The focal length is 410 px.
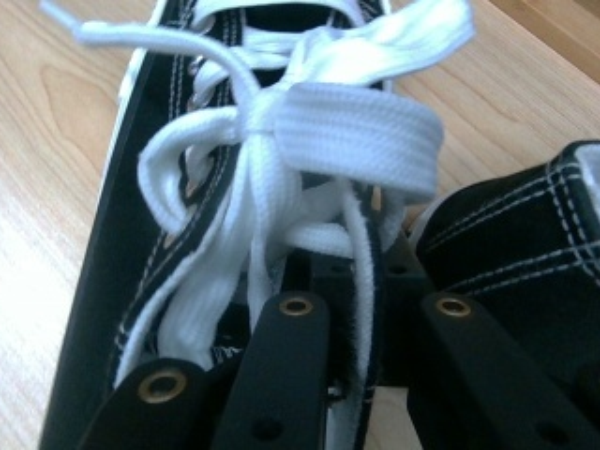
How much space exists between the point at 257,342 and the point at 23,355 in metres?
0.104

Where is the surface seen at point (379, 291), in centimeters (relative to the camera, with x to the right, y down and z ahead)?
(1.5, 1.2, 7.5)

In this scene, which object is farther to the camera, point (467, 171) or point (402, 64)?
point (467, 171)

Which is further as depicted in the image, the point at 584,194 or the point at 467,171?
the point at 467,171

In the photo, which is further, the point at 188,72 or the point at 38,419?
the point at 38,419

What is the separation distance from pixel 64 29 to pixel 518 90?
196 millimetres

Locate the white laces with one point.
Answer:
(306, 141)

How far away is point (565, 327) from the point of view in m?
0.080

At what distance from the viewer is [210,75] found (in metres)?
0.097

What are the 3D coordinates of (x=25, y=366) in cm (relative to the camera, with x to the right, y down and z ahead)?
(-8.4, 4.3, 12.6)

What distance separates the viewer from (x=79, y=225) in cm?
14.2

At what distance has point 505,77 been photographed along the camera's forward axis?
0.181m

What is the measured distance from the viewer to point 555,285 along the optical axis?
0.077m

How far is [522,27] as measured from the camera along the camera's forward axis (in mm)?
192

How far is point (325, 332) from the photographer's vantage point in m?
0.065

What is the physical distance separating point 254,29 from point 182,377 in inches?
3.39

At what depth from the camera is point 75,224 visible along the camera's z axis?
14.2 cm

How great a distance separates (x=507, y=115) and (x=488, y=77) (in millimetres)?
20
